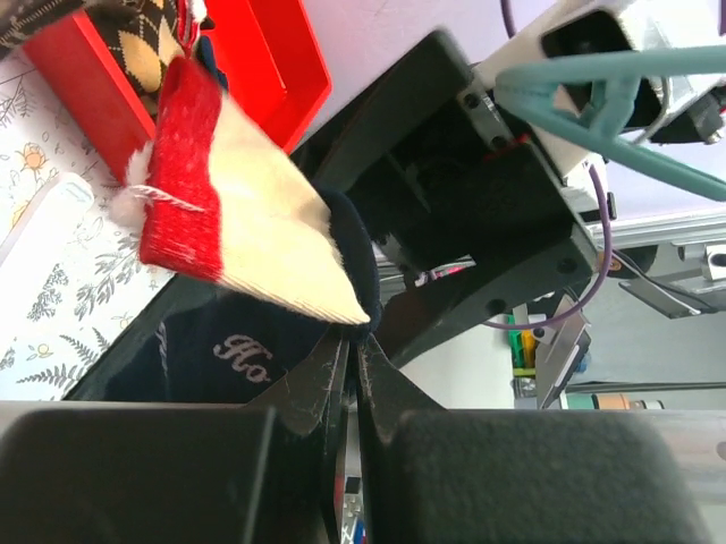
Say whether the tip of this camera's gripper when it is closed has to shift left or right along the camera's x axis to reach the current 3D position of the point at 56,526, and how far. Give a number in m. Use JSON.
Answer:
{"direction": "left", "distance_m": 0.018}

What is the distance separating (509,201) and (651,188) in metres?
0.671

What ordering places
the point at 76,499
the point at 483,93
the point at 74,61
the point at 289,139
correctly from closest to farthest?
the point at 76,499 < the point at 483,93 < the point at 74,61 < the point at 289,139

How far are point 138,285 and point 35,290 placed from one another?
0.336ft

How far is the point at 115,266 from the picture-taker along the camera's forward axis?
39.2 cm

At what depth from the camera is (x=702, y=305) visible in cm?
71.0

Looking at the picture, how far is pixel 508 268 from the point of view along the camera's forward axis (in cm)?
18.3

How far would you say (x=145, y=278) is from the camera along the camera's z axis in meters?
0.424

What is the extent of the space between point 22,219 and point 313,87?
0.492m

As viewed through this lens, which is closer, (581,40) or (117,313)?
(581,40)

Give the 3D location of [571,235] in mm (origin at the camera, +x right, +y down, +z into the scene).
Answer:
(85, -16, 173)

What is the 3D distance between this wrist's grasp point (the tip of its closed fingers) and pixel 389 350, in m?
0.050

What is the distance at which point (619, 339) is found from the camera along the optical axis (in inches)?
102.06

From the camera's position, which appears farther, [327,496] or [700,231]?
[700,231]

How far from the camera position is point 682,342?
2.511 metres

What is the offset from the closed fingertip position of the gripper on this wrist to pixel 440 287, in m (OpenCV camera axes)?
(0.042, -0.013, 0.060)

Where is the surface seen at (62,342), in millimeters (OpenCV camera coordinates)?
(-225, 52, 340)

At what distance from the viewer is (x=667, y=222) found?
2.330 feet

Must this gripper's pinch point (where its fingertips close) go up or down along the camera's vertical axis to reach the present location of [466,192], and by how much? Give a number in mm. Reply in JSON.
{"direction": "up", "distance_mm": 54}

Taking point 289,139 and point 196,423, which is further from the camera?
point 289,139

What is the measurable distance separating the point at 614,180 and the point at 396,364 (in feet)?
2.248

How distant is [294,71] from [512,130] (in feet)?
2.007

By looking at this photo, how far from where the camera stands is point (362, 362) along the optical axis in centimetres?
10.6

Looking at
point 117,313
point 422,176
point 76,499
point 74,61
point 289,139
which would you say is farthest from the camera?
point 289,139

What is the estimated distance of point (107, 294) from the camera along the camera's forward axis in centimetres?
38.2

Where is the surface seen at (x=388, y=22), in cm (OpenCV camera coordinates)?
(5.2, -38.3, 66.4)

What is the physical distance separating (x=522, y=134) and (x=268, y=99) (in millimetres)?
579
